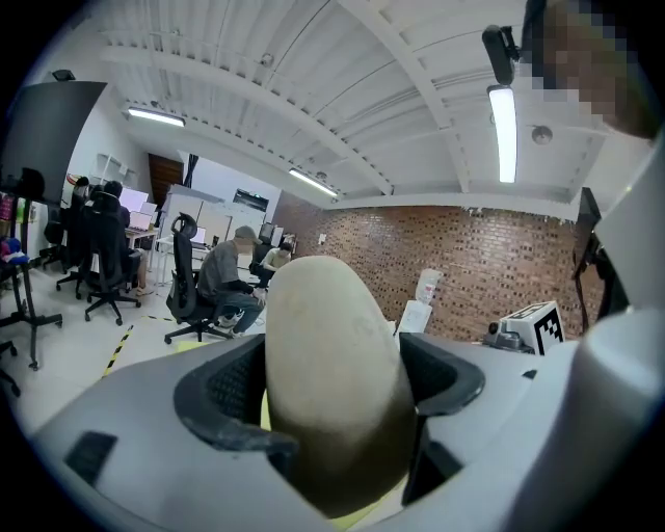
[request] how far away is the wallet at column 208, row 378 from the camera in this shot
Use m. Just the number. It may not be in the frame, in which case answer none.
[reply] none
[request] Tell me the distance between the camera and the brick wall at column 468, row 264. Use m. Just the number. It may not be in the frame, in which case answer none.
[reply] 1.81
